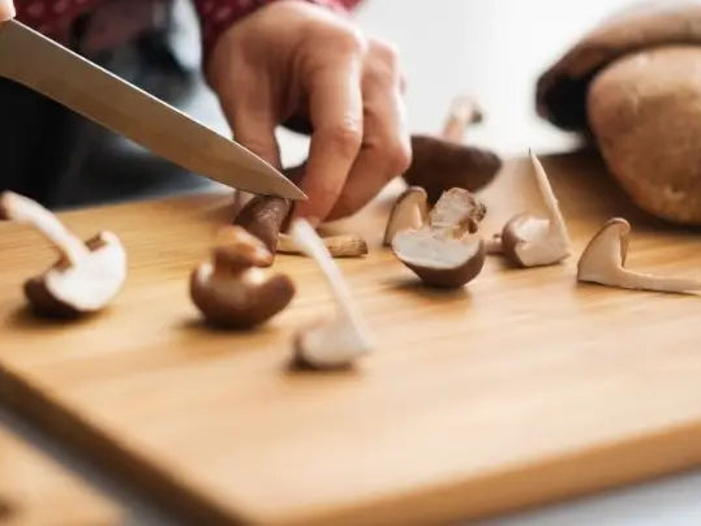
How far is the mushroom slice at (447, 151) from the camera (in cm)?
82.9
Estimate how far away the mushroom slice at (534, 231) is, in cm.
74.1
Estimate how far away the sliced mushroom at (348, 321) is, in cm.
62.8
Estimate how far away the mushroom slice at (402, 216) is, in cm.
76.5
